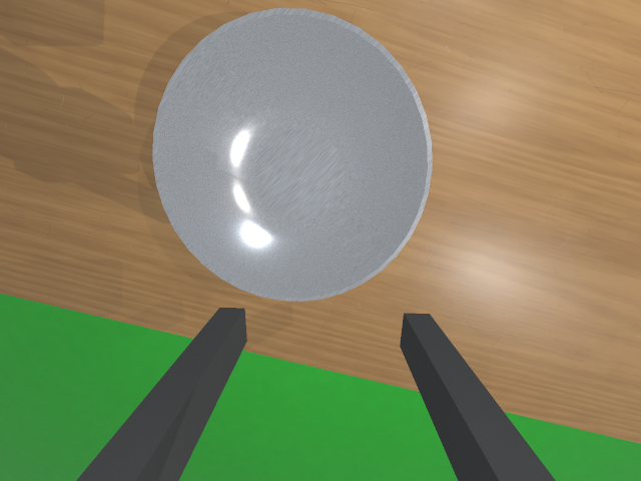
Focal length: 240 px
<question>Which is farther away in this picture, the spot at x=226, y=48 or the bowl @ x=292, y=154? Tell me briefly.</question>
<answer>The more distant is the bowl @ x=292, y=154.</answer>
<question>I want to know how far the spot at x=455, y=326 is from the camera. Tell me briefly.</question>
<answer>I'd estimate 0.245 m.</answer>
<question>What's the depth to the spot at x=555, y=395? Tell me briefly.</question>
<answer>The spot at x=555, y=395 sits about 0.265 m away.</answer>
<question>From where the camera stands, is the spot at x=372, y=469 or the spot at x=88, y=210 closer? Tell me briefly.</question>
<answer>The spot at x=88, y=210 is in front.</answer>
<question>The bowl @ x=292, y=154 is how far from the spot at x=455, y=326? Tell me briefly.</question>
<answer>That's roughly 0.231 m.</answer>
